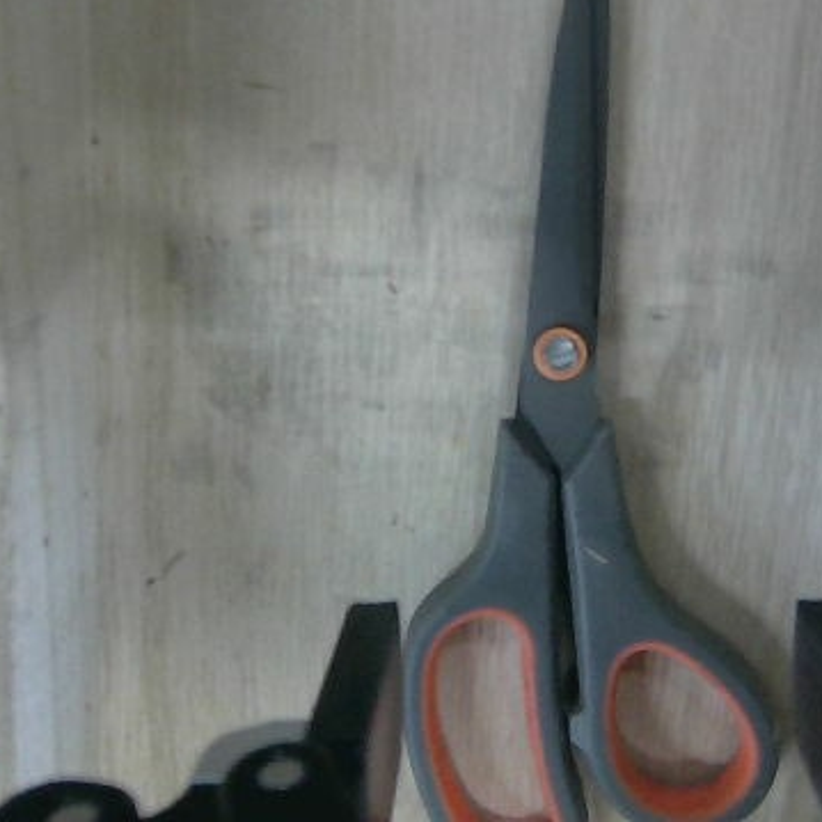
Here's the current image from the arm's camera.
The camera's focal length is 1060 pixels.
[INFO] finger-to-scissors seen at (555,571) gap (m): 0.057
